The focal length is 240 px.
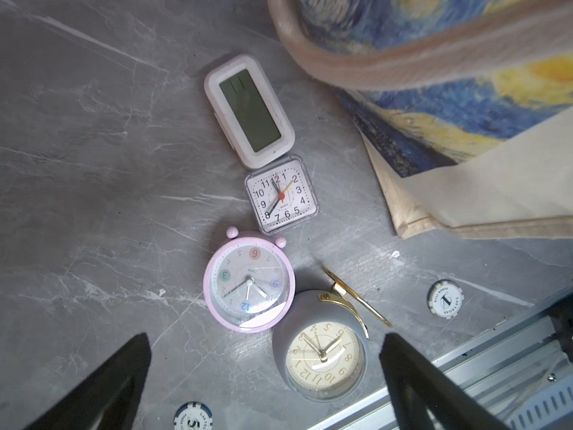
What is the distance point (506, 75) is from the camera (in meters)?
0.09

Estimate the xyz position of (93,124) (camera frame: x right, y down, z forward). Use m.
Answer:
(-0.188, -0.082, 0.219)

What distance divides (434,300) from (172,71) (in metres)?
0.35

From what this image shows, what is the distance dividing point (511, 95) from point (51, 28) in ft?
1.15

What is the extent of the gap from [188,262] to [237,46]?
208 millimetres

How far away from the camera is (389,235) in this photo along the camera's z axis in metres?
0.27

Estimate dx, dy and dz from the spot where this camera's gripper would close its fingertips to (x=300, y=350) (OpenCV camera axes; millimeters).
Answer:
(19, 62, 118)

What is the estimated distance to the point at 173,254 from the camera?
237 millimetres

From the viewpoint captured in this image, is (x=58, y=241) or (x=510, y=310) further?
(x=510, y=310)

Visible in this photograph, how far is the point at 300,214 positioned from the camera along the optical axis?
228 millimetres

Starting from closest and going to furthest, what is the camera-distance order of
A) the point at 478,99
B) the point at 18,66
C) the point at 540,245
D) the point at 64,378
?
the point at 478,99 < the point at 18,66 < the point at 64,378 < the point at 540,245

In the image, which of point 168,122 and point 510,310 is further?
point 510,310

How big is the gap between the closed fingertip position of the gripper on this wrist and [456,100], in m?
0.12

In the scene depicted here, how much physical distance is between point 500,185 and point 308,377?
19.6cm

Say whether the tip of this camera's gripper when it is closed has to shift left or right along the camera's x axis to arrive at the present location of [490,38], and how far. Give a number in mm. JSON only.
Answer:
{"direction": "right", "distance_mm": 62}

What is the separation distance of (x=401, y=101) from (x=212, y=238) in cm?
19.3

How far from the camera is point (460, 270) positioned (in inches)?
11.03

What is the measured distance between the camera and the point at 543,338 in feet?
0.99

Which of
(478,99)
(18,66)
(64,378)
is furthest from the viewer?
(64,378)

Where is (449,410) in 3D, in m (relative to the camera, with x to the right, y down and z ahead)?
(0.043, 0.049, 0.069)

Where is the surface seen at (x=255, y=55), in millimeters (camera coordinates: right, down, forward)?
(-32, -149, 236)

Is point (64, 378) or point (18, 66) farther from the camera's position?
point (64, 378)

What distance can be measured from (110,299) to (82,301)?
27 millimetres

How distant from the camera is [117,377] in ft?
0.23

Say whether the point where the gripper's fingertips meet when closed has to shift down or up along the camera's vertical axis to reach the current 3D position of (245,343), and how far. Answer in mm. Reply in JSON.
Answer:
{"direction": "down", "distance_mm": 78}

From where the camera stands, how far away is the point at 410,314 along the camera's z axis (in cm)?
27.5

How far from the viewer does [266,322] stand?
0.724ft
